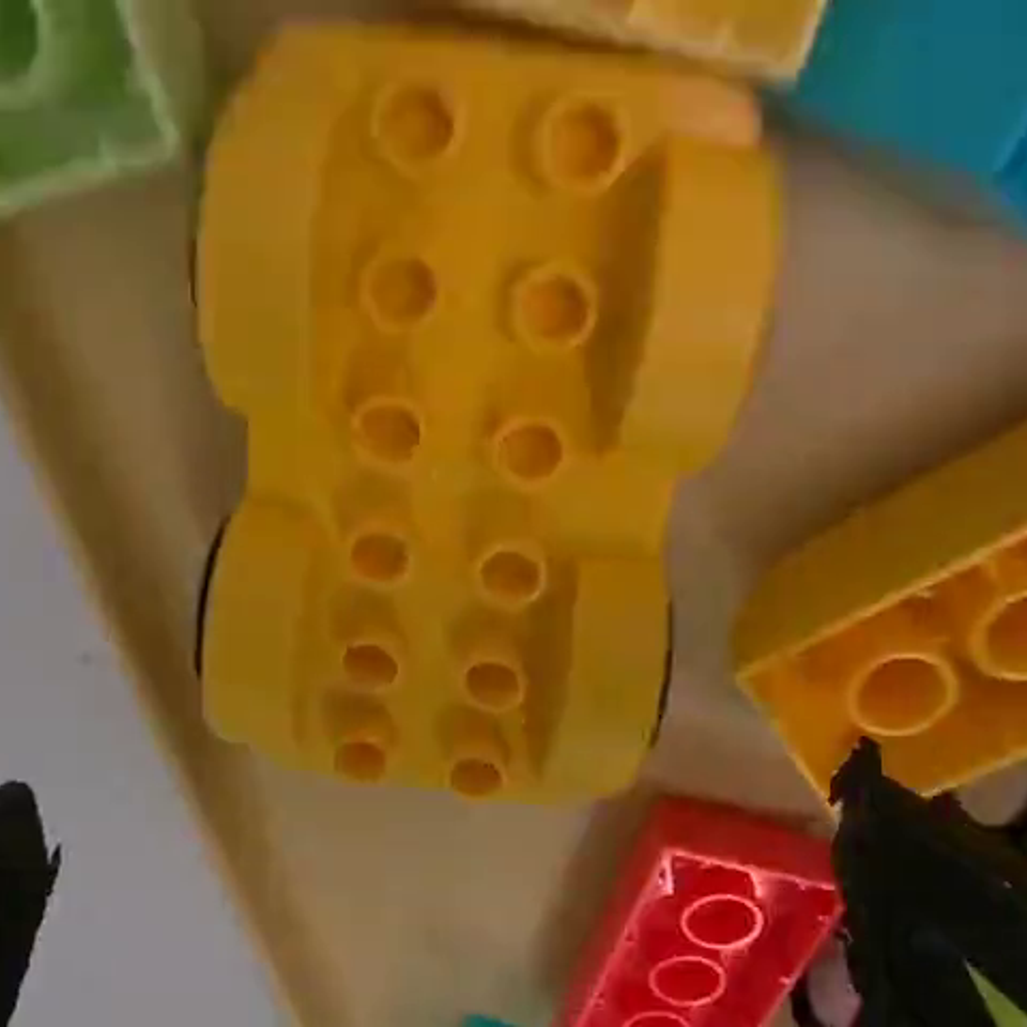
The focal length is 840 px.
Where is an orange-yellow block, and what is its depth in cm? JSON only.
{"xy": [488, 257], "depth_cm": 8.9}
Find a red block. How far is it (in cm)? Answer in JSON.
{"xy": [726, 903], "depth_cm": 13.7}
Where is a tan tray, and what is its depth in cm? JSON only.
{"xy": [399, 908], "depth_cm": 16.8}
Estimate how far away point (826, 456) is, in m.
0.12
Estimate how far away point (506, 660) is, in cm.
10.8
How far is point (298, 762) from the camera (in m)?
0.12
